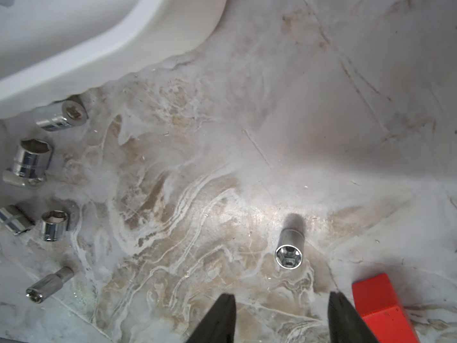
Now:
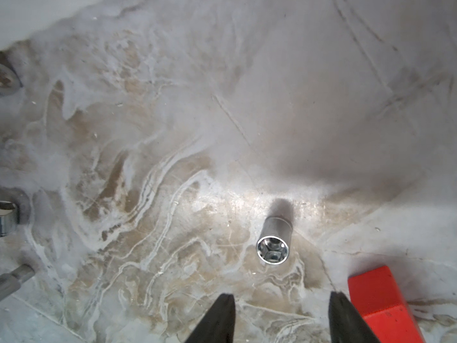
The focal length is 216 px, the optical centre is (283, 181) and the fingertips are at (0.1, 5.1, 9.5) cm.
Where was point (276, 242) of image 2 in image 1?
[291, 250]
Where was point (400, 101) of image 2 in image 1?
[394, 137]
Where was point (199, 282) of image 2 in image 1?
[220, 286]
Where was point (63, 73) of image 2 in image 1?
[123, 109]
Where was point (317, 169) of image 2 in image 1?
[327, 190]
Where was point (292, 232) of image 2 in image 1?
[304, 242]
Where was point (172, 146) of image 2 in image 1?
[206, 168]
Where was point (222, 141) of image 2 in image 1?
[248, 166]
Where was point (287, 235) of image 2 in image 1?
[300, 245]
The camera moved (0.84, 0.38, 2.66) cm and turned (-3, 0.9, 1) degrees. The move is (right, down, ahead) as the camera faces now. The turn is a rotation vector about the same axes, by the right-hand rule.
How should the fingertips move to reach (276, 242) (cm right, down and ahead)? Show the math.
In image 1: (291, 250)
Lens distortion: small
Without the rotation = (291, 250) rotated by (3, -0.9, -1) degrees = (289, 238)
Shift in x = 289 - 276 = 13 px
Pixels from centre = 289 - 283 = 6 px
Depth = (focal length * move right - pixels from centre * move ahead) / shift = (216 * 0.84 - 6 * 2.66) / 13 = (181.44 - 15.96) / 13 = 165.48 / 13 = 12.7 cm
Right of the camera ~ -0.4 cm
Down from the camera ~ 3.4 cm
Offset = (right, down, depth) - fingertips = (-0.4, 3.4, 12.7) - (0.1, 5.1, 9.5) = (-0.5, -1.7, 3.2) cm
Between the fingers? no
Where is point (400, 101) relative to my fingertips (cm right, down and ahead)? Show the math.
In image 1: (394, 137)
Lens distortion: small
Without the rotation = (394, 137) rotated by (3, -0.9, -1) degrees = (390, 124)
Shift in y = 124 - 101 = 23 px
Pixels from centre = 124 - 181 = -57 px
Depth = (focal length * move down - pixels from centre * move ahead) / shift = (216 * 0.38 - (-57) * 2.66) / 23 = (82.08 - (-151.62)) / 23 = 233.7 / 23 = 10.2 cm
Right of the camera ~ 5.6 cm
Down from the camera ~ -3.5 cm
Offset = (right, down, depth) - fingertips = (5.6, -3.5, 10.2) - (0.1, 5.1, 9.5) = (5.5, -8.6, 0.7) cm
Between the fingers? no
